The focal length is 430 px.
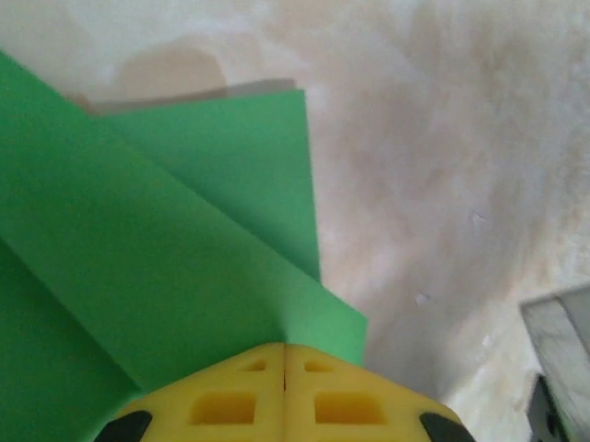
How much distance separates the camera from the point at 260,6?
0.10 metres

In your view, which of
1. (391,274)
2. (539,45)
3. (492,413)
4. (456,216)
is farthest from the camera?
(492,413)

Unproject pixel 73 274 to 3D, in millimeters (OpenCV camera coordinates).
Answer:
(-39, 9, 74)

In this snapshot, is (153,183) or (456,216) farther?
(456,216)

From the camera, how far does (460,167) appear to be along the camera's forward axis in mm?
182

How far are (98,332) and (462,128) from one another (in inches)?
6.18

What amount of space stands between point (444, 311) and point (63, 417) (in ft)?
0.51

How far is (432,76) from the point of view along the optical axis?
0.513 ft

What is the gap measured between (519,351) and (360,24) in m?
0.23

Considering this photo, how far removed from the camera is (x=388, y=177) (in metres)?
0.15

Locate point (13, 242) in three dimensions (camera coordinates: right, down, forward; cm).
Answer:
(-4.6, 0.3, 6.9)

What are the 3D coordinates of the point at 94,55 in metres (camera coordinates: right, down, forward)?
(-0.037, -0.030, 0.077)

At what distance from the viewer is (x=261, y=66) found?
0.338 ft

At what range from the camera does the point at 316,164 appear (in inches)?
4.79

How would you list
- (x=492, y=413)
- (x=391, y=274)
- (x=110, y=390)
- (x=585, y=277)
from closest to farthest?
1. (x=110, y=390)
2. (x=391, y=274)
3. (x=492, y=413)
4. (x=585, y=277)

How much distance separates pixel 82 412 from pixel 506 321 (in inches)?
9.16

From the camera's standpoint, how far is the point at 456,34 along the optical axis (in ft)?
0.54

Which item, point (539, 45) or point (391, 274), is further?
point (539, 45)

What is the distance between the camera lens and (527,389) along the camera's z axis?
0.30 metres

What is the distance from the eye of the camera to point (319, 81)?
0.385 ft

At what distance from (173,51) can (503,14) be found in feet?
0.55

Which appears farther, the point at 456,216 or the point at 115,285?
the point at 456,216

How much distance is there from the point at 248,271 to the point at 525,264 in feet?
0.72
